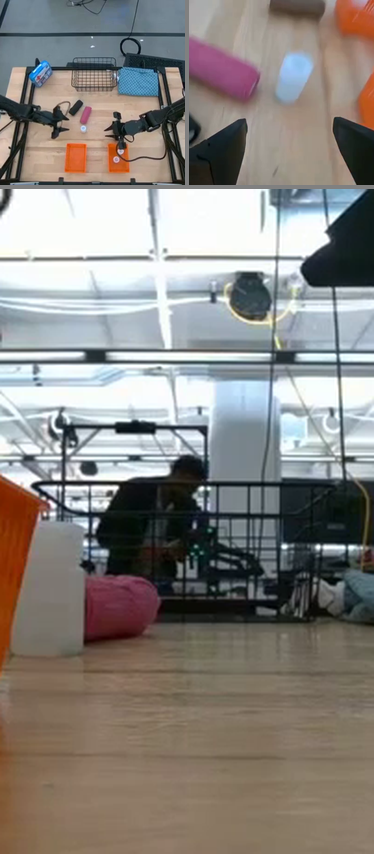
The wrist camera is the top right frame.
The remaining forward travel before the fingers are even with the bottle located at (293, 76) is 3 inches.
